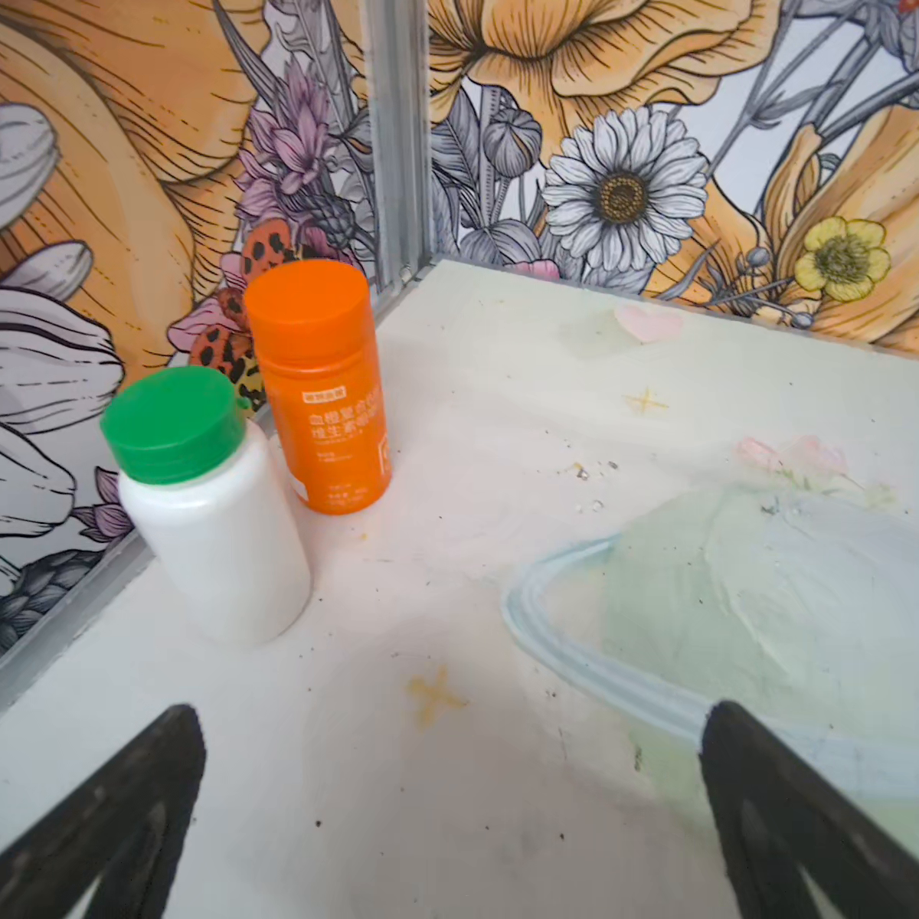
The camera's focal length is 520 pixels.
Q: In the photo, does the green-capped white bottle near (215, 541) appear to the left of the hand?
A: Yes
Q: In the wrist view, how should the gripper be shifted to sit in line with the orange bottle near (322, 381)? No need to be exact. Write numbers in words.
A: Left two inches, up one inch
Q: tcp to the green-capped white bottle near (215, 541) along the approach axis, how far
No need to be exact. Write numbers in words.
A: Three inches
